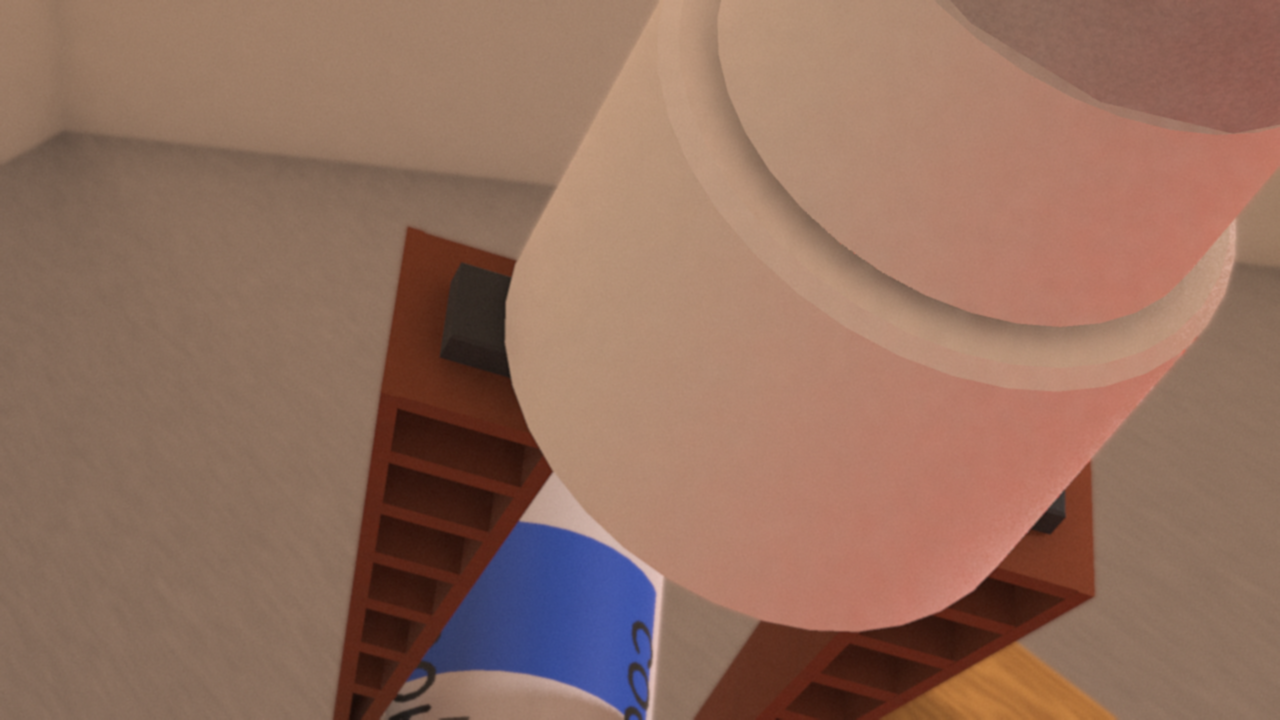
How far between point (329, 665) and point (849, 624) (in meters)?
2.411

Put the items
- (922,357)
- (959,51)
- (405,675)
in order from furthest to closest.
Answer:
(405,675) > (922,357) > (959,51)

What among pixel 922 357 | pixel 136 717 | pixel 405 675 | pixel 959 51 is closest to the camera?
pixel 959 51

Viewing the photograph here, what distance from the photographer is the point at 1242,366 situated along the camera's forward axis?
11.875 feet

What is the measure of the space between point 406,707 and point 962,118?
0.206 metres

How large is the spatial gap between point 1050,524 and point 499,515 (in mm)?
82

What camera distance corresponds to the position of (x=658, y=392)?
0.377 metres

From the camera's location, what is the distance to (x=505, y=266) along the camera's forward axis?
42.9cm

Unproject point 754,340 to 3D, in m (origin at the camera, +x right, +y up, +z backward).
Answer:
(0.014, 0.002, -0.361)

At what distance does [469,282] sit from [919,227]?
0.092 meters

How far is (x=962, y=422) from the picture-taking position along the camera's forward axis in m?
0.362

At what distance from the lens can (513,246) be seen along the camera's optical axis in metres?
3.990

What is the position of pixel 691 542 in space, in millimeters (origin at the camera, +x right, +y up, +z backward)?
(7, -24, -390)

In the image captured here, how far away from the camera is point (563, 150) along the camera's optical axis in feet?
13.916

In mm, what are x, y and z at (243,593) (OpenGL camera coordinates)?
(-398, -234, -2922)

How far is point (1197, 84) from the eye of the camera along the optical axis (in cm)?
31.9

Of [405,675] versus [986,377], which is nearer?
[986,377]

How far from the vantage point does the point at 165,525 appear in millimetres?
3074

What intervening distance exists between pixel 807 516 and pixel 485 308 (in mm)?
63

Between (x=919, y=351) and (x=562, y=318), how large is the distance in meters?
0.059

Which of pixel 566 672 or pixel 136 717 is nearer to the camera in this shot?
pixel 566 672

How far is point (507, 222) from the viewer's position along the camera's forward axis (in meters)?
4.090

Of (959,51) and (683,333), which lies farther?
(683,333)
